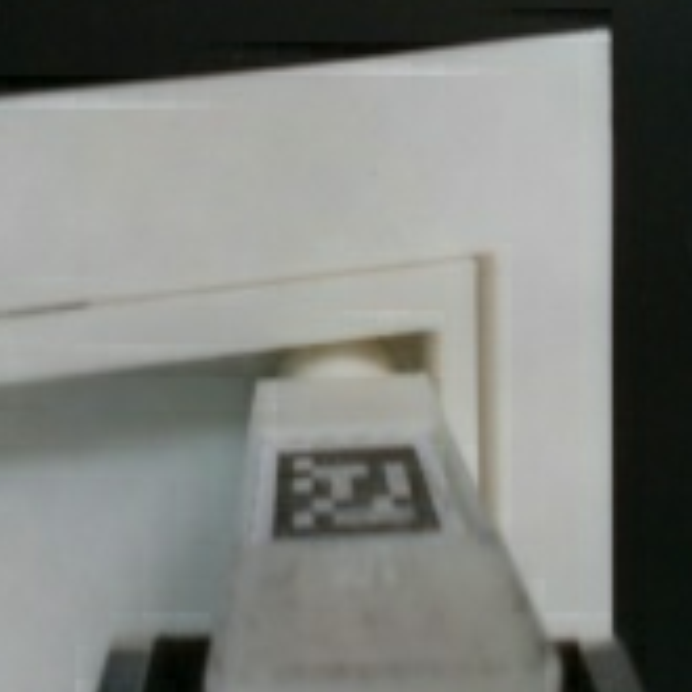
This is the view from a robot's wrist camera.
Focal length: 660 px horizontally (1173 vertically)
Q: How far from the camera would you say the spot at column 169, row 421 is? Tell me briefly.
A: Looks like 0.145 meters.
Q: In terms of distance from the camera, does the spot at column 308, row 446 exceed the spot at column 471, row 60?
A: No
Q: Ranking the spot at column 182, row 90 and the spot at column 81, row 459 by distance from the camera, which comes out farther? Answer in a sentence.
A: That would be the spot at column 81, row 459.
